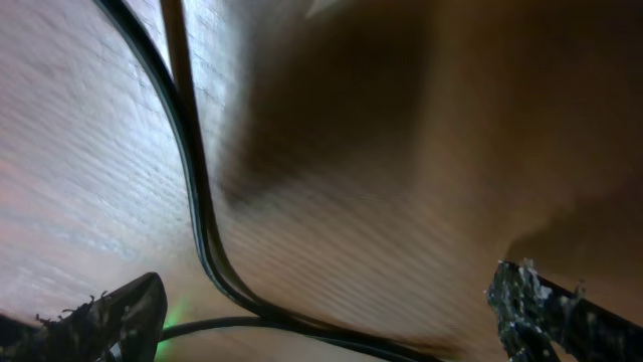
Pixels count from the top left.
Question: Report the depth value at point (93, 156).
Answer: 105 mm

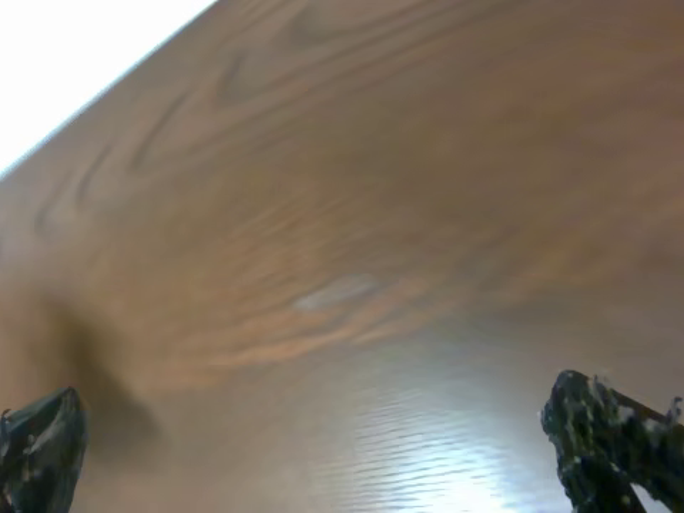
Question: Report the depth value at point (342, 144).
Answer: 390 mm

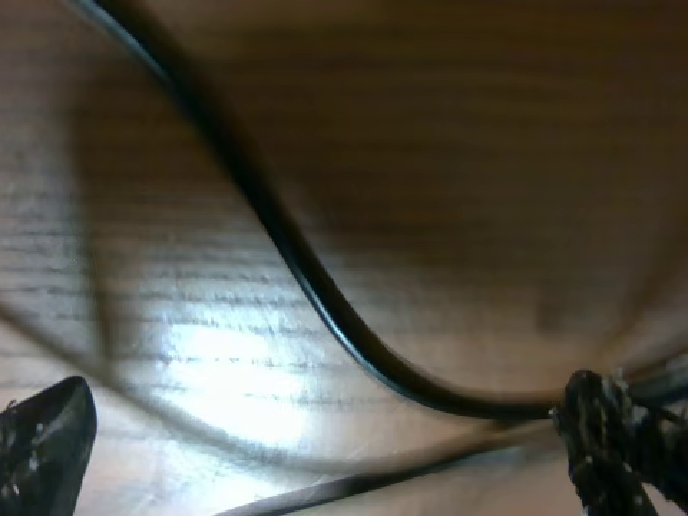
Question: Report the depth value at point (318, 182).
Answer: 94 mm

